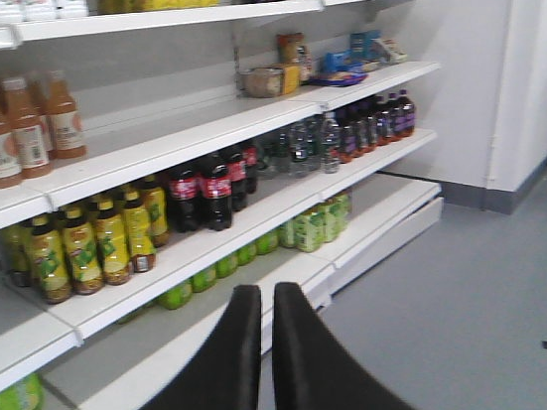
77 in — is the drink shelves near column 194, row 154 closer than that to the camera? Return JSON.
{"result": true}

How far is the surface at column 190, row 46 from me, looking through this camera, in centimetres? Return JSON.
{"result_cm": 150.5}

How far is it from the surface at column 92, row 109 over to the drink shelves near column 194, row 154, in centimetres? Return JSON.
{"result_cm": 33.7}

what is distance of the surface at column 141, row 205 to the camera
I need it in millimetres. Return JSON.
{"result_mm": 1176}

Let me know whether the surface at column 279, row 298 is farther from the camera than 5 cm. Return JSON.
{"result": true}

